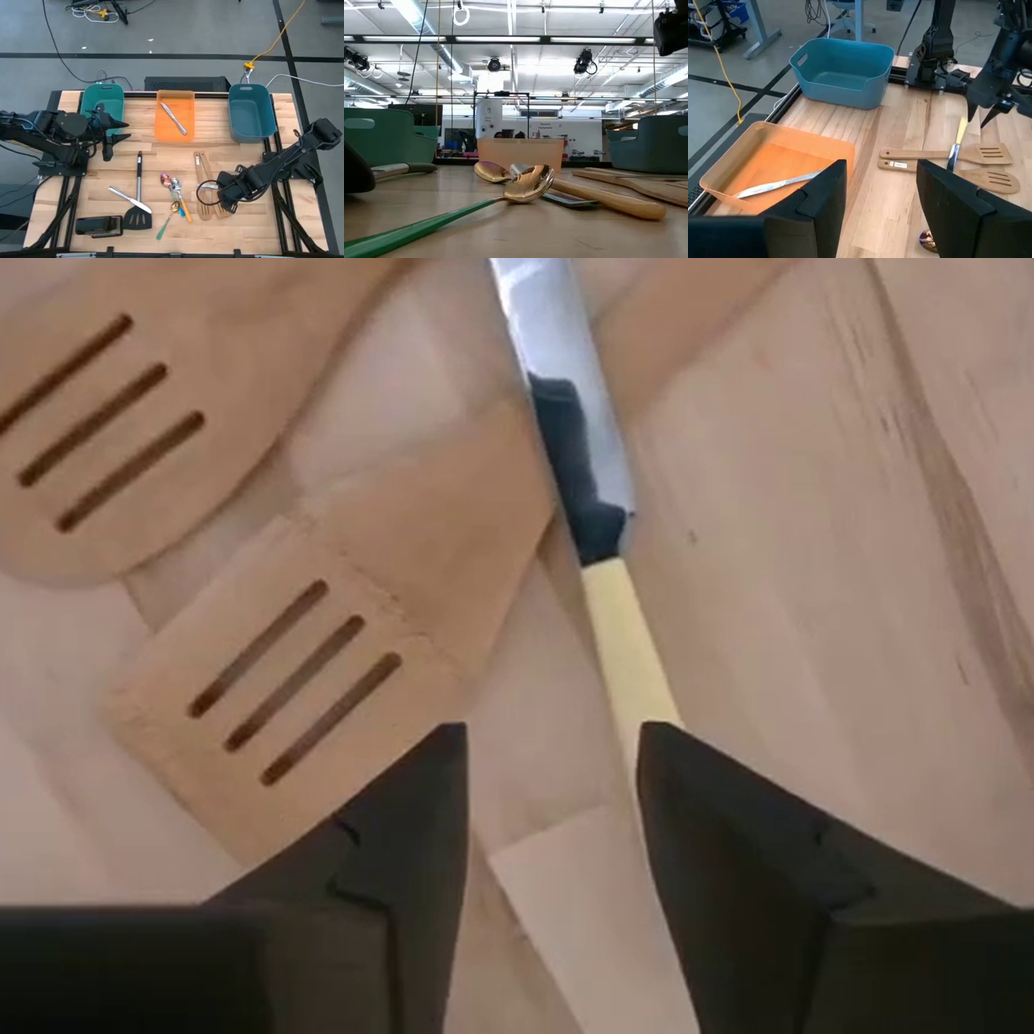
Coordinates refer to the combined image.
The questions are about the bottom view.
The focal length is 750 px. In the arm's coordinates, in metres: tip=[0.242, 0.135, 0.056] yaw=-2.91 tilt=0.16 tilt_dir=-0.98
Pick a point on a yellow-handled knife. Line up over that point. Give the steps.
Yellow-handled knife: at (575, 449)
Going straight down, the gripper lands at: (555, 641)
Error right in the picture ≈ 0.003 m
Error up in the picture ≈ 0.044 m
Picture right, in the arm's axes = (cos(yaw), sin(yaw)) = (cos(-2.91), sin(-2.91)) = (-0.973, -0.230)
Picture up, in the arm's axes = (-sin(yaw), cos(yaw)) = (0.230, -0.973)
Move = error right × picture right + error up × picture up = 0.003 × (-0.973, -0.230) + 0.044 × (0.230, -0.973) = (0.007, -0.044) m
Target = tip + move = (0.242, 0.135) + (0.007, -0.044) = (0.249, 0.091) m
Distance to move = √(0.007² + (-0.044)²) = 0.045 m
Lined up already (within 0.02 m)? 0.045 ≥ 0.02, so no
